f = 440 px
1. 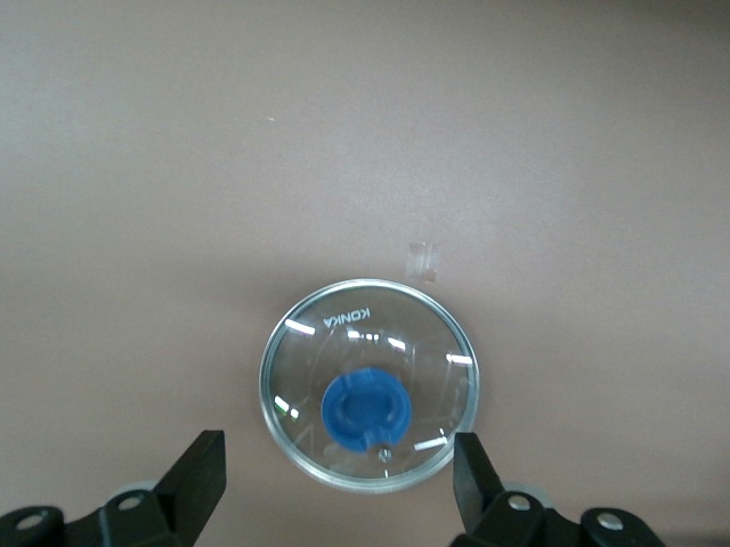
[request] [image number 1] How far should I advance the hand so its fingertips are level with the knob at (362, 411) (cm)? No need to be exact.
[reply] 13cm
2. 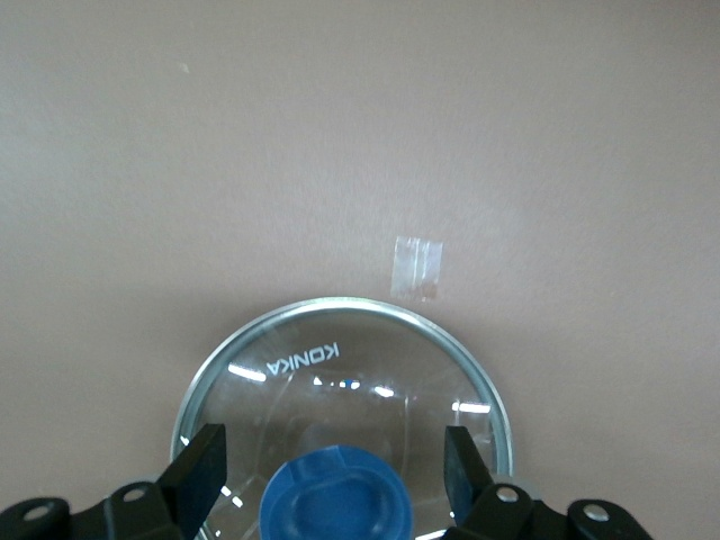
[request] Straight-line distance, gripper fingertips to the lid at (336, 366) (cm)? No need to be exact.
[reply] 6cm
